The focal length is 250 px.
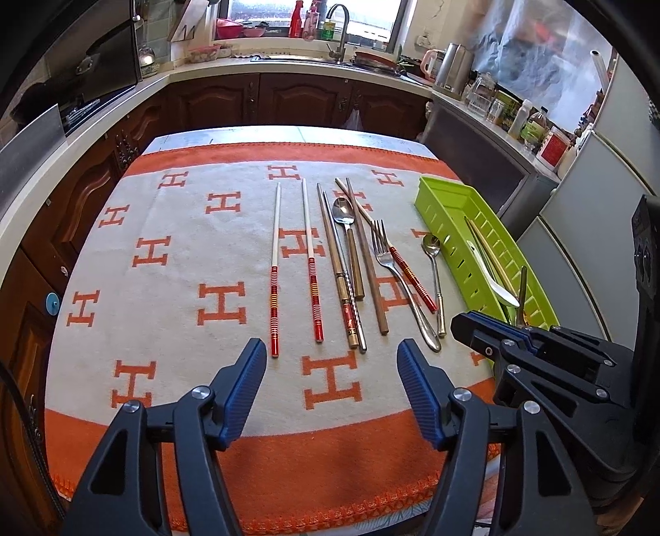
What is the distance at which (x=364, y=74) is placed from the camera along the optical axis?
74.2 centimetres

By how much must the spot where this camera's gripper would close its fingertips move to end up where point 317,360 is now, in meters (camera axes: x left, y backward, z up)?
(0.009, -0.074, -0.033)

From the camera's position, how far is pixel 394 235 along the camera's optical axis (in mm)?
314

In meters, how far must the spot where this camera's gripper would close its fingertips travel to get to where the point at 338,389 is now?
0.083

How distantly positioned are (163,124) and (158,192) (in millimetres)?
660

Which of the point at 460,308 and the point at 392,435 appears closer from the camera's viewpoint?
the point at 392,435

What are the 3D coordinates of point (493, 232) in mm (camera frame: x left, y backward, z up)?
(-254, -328, 73)

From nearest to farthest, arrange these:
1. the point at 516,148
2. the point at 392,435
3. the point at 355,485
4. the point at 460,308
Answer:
the point at 355,485 < the point at 392,435 < the point at 460,308 < the point at 516,148

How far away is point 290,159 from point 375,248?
222 mm

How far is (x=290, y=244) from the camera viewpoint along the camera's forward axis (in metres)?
0.274

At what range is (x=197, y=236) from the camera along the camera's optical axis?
10.20 inches

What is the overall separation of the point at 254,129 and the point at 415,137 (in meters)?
0.882

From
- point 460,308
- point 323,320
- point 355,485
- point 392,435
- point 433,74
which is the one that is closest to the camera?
point 355,485

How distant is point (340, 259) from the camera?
267 millimetres

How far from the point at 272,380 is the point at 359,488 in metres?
0.113

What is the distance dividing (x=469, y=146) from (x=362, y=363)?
910 millimetres

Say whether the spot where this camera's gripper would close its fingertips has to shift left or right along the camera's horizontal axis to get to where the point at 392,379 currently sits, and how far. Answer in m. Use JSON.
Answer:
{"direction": "right", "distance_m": 0.056}

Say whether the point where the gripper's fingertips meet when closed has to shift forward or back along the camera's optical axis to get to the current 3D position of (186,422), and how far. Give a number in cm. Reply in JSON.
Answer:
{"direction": "back", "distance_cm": 7.1}

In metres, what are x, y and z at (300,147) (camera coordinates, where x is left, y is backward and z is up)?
(0.052, -0.416, 0.240)

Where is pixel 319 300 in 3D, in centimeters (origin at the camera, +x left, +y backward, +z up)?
(0.8, -23.9, -2.0)

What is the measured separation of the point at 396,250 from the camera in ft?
0.951

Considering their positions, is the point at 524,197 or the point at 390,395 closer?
the point at 390,395

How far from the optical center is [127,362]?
0.164 meters

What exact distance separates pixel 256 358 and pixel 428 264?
251 millimetres

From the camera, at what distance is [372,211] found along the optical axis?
336 millimetres

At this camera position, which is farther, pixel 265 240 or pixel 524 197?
pixel 524 197

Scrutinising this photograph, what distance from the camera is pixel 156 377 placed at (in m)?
0.165
